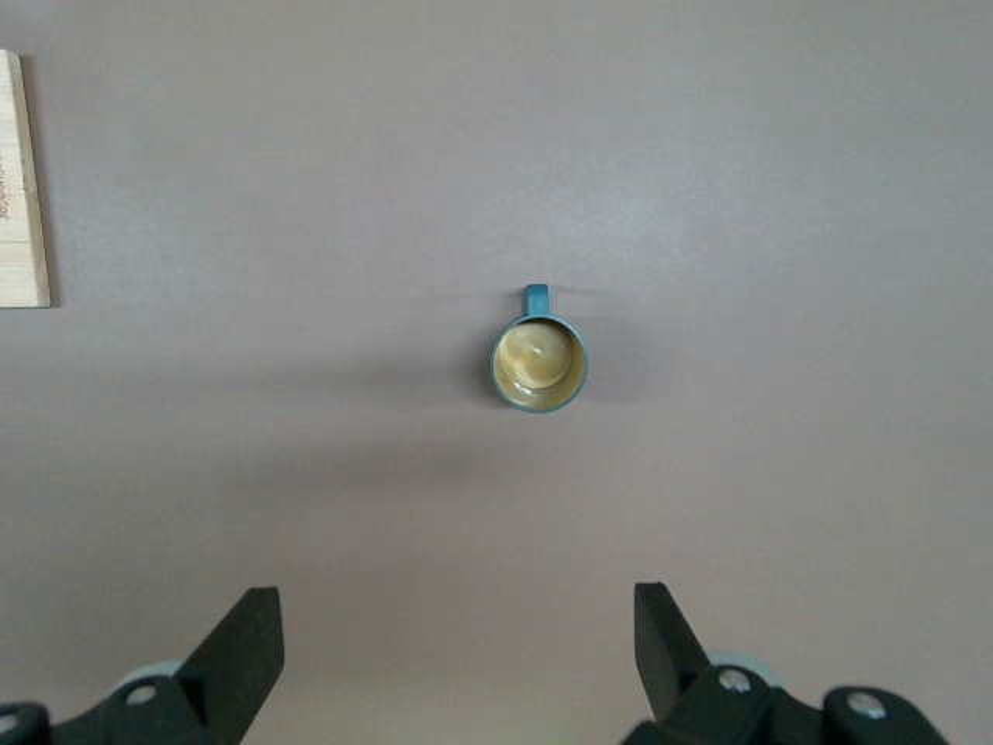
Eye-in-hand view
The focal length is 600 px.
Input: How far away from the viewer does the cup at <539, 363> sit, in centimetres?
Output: About 58.3 centimetres
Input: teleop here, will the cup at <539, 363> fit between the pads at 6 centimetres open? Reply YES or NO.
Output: NO
